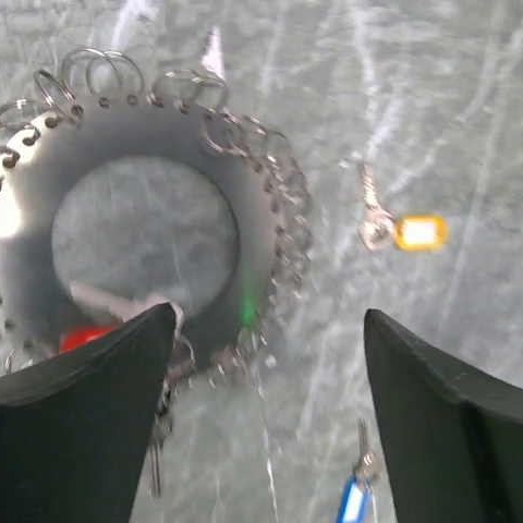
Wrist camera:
Question: Before the grasp: does the yellow-tagged key fit within a 1 cm grip aperture? Yes or no?
Answer: No

